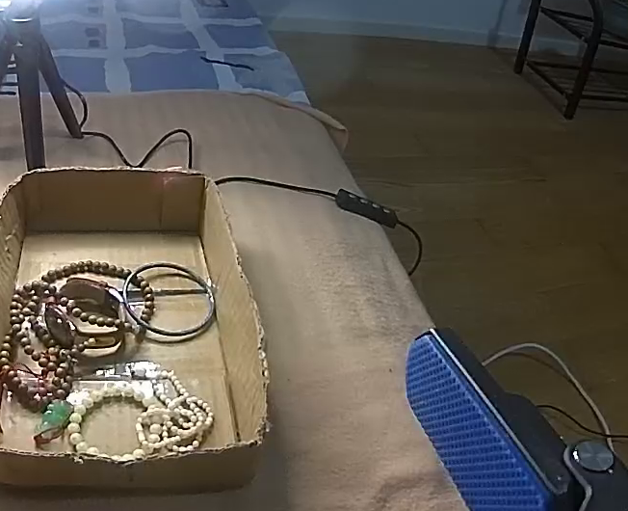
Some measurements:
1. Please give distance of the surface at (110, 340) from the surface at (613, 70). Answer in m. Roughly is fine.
about 2.3m
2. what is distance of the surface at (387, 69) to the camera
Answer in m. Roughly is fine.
about 1.8m
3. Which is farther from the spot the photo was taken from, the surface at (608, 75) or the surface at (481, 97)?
the surface at (608, 75)
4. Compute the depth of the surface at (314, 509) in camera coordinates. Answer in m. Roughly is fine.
about 0.4m
